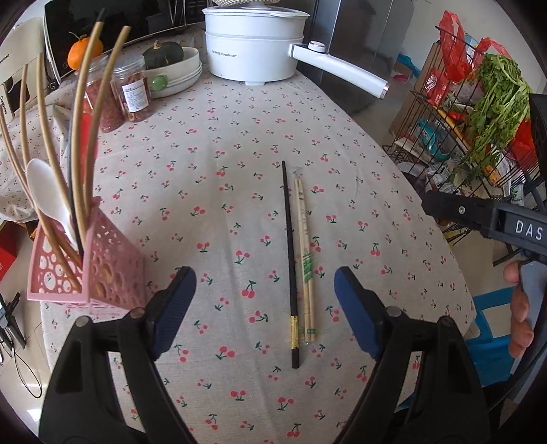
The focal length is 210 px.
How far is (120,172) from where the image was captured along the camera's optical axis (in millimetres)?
248

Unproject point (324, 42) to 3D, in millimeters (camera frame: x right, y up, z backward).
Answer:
(162, 465, -406)

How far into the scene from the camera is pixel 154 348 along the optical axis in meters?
0.057

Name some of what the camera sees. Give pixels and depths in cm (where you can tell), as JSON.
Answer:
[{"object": "cherry-print tablecloth", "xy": [212, 191], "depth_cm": 24.6}, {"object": "squash", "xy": [162, 56], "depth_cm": 28.8}, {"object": "pink perforated holder", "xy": [87, 269], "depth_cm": 8.9}, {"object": "black chopstick", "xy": [290, 260], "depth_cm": 20.8}, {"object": "white electric pot", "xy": [256, 41], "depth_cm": 29.4}, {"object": "white spoon", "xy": [46, 191]}]

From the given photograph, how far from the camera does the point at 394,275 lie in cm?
20.2

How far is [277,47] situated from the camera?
31.5 centimetres

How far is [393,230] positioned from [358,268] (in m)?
0.081

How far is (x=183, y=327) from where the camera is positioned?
0.541 ft

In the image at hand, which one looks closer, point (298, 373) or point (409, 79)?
point (298, 373)

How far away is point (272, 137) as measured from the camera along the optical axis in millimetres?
308

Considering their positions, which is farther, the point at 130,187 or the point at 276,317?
the point at 130,187

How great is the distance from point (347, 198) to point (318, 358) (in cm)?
19.4

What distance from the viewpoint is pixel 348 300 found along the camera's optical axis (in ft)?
0.299

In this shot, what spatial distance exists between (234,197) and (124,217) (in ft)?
0.460

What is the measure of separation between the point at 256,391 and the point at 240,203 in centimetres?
20.0

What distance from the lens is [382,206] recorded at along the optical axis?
256mm

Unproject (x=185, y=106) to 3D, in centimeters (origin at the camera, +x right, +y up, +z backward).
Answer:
(-14.7, 20.3, -33.7)

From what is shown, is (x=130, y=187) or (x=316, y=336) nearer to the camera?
(x=316, y=336)
